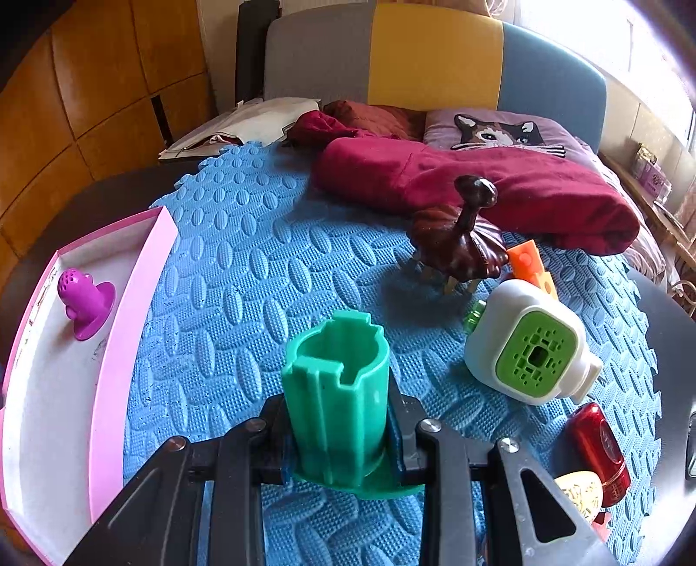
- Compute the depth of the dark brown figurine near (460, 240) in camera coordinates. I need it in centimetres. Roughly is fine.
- 14 centimetres.
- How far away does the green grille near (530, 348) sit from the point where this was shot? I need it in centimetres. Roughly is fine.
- 9 centimetres.
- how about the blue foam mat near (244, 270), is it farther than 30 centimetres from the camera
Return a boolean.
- False
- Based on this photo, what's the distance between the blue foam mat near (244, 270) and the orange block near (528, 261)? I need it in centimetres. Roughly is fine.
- 18 centimetres.
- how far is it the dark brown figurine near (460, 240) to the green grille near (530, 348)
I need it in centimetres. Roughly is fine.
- 7 centimetres.
